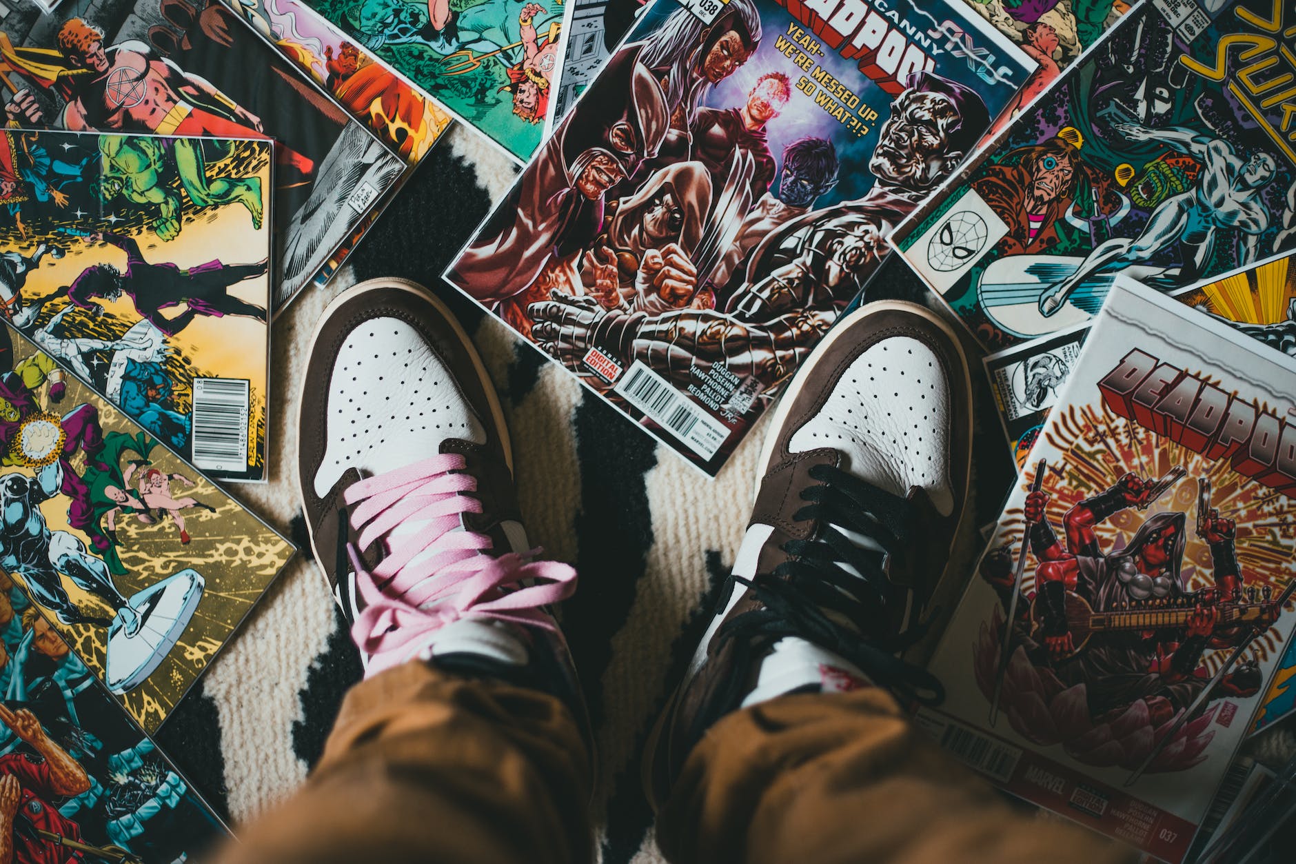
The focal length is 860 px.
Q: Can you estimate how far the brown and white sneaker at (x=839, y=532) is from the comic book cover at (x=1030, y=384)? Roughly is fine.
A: About 12 cm
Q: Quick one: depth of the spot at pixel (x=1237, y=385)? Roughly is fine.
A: About 40 cm
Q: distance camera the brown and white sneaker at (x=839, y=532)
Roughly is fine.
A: About 41 cm
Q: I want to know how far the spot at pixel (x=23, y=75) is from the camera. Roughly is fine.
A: About 41 cm
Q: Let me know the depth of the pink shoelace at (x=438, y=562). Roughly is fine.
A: About 39 cm
